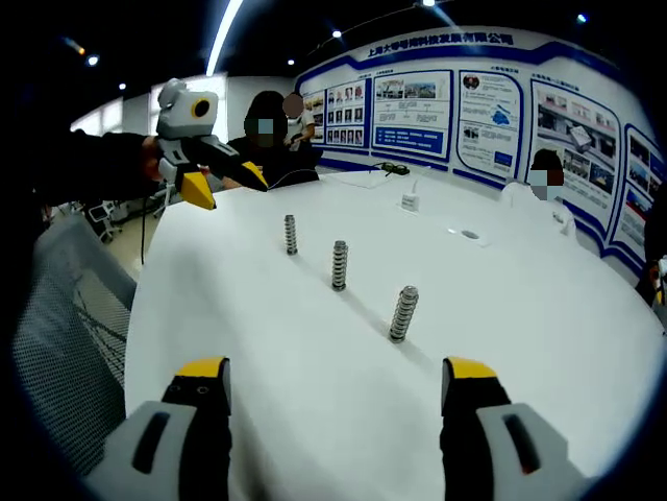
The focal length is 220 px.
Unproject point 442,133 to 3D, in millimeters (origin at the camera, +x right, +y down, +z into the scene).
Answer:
(1079, -1278, 1816)

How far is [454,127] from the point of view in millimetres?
1675

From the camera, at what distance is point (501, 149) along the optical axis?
1.372 m

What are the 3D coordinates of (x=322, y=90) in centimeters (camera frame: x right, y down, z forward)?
(-26.2, -296.2, 308.1)

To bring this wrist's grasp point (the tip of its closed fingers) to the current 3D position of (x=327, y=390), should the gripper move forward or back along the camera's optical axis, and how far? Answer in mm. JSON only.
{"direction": "forward", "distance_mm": 19}

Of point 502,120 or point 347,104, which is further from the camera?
point 347,104

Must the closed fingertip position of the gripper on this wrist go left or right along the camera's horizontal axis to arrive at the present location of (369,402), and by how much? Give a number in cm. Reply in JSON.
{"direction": "right", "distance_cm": 2.0}

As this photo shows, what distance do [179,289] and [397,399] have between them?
274mm

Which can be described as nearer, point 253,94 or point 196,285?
point 196,285

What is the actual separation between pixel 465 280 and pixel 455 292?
0.040m

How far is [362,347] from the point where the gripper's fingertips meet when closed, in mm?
62

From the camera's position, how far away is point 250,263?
29.2cm

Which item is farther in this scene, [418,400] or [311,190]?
[311,190]

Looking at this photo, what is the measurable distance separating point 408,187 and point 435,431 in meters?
0.779

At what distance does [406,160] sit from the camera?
2.354 m

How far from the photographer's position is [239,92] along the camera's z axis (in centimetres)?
308.1

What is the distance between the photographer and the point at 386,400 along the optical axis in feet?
0.450

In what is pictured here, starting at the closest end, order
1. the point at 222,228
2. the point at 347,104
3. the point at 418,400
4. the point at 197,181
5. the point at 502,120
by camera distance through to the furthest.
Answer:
the point at 418,400, the point at 197,181, the point at 222,228, the point at 502,120, the point at 347,104

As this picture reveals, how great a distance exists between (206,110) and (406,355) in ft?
1.141

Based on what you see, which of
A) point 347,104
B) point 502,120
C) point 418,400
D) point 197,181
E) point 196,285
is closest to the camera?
point 418,400

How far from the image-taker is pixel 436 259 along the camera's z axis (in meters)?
0.316

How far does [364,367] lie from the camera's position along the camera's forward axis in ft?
0.536

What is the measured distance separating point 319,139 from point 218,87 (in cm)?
235.1

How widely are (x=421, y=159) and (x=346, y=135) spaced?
1.418 m

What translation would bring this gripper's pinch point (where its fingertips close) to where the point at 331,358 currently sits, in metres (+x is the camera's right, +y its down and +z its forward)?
(-0.009, 0.023, 0.046)

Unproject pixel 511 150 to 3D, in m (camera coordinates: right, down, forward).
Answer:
(1.511, -0.928, 1.297)

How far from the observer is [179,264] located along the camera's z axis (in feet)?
0.917
